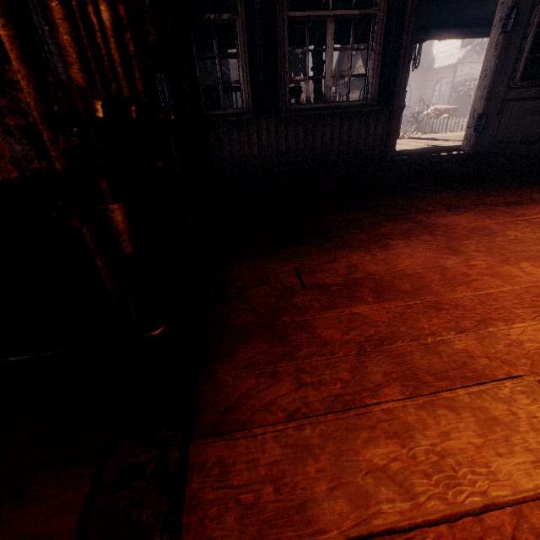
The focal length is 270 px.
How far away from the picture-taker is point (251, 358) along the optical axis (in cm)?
104

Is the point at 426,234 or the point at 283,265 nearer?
the point at 283,265

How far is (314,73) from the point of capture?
725 centimetres

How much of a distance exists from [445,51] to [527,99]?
30.4 m

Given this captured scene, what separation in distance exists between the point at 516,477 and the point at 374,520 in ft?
1.19

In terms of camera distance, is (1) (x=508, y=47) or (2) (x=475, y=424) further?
(1) (x=508, y=47)

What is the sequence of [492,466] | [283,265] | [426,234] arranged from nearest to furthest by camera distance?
[492,466] < [283,265] < [426,234]

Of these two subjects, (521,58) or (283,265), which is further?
(521,58)

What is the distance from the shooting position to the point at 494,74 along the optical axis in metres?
4.42

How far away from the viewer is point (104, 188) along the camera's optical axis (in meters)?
0.47

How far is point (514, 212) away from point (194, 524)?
2.87 metres

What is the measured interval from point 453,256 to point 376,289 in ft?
2.11

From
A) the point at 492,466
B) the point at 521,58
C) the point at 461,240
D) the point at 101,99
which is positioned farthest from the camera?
the point at 521,58

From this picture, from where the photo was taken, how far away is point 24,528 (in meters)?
0.62

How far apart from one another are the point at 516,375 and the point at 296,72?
65.3 feet

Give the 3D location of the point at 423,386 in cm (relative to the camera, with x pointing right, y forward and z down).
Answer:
(51, 89, 38)

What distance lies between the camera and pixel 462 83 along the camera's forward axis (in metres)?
25.1

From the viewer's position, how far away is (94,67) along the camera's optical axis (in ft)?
2.19

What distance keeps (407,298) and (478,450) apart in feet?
2.32

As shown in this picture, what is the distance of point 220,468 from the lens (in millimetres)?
700

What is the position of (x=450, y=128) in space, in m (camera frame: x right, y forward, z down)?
(11.93, 17.80, -9.32)

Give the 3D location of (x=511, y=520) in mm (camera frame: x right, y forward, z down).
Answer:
(532, 594, 551)

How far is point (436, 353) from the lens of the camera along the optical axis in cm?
100
